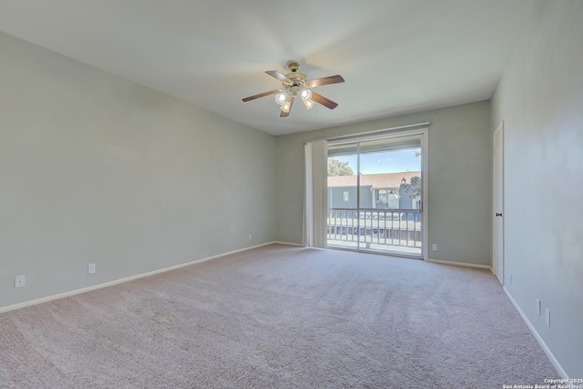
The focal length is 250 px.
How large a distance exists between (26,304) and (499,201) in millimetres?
5596

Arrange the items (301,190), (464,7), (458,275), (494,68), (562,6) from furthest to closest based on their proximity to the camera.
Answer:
(301,190), (458,275), (494,68), (464,7), (562,6)

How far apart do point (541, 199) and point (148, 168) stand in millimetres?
4305

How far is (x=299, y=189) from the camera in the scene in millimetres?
5735

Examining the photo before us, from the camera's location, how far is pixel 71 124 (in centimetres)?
280

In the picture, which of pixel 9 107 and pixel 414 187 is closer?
pixel 9 107

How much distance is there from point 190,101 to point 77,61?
56.5 inches

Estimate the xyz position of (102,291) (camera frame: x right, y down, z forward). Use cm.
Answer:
(-224, 115, 291)

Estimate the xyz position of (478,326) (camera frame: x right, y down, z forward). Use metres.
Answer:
(1.63, 1.15, 2.16)

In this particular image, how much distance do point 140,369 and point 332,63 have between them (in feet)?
10.7

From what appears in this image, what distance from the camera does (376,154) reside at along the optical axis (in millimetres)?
5043

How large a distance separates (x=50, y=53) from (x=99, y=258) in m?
2.35

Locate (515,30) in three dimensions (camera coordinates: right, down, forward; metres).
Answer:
(2.06, -1.51, 2.28)

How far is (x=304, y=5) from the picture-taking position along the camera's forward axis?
78.7 inches

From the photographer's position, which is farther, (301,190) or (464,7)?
(301,190)

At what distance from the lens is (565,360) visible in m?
1.51

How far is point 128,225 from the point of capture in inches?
131

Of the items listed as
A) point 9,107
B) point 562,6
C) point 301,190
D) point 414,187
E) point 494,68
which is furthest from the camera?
point 301,190

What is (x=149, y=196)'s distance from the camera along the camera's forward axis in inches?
140

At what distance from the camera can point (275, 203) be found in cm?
608

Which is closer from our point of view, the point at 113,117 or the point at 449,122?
the point at 113,117

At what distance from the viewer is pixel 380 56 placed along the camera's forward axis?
2708 millimetres

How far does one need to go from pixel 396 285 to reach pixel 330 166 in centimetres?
313
